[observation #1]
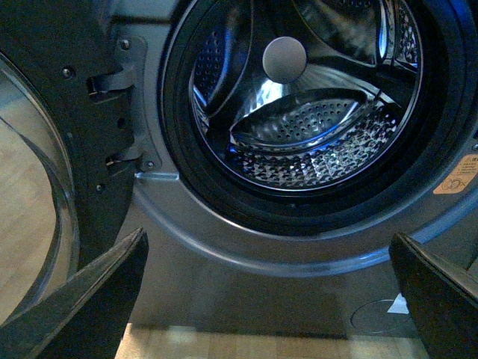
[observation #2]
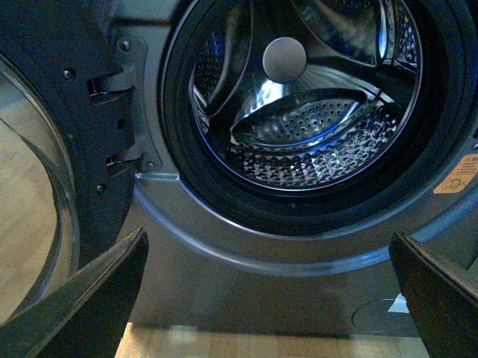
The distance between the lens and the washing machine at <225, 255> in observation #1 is 18.3 in.
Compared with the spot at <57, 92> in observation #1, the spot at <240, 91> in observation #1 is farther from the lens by 20.1 in.
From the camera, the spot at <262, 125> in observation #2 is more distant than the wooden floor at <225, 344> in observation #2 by 8.1 in.
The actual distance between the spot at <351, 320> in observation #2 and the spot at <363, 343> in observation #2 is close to 3.2 in.
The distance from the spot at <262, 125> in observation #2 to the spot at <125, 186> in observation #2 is 19.8 in.
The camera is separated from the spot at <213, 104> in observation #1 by 30.5 in.
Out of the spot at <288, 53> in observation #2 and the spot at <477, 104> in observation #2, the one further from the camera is the spot at <288, 53> in observation #2.
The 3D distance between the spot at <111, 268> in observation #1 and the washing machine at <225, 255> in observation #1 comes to 15.7 in.
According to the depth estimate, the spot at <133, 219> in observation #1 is 16.9 in from the camera.
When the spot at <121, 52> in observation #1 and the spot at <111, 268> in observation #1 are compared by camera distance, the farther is the spot at <121, 52> in observation #1.
